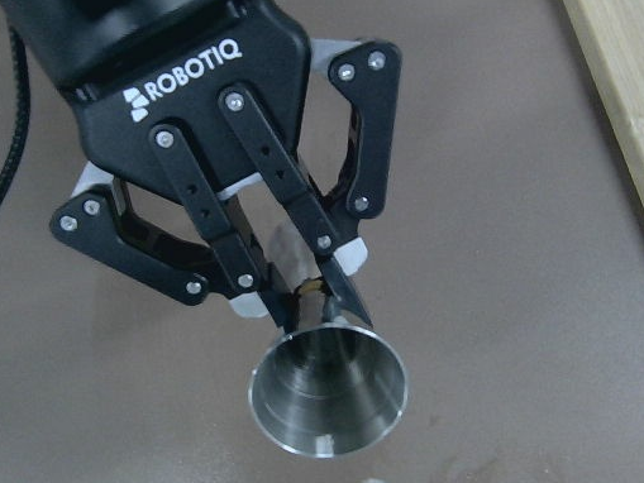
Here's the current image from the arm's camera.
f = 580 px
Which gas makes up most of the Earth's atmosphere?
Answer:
Nitrogen makes up most of the Earth's atmosphere.
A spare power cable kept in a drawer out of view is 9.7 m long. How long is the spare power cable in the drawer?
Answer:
9.7 m
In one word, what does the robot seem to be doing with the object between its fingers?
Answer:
Holding
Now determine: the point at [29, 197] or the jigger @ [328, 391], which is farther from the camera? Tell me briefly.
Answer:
I think the point at [29, 197].
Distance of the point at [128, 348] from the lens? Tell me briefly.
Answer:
34.5cm from the camera.
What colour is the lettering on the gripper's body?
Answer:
The lettering is white.
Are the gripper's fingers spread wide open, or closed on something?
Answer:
The gripper's fingers are closed on something.
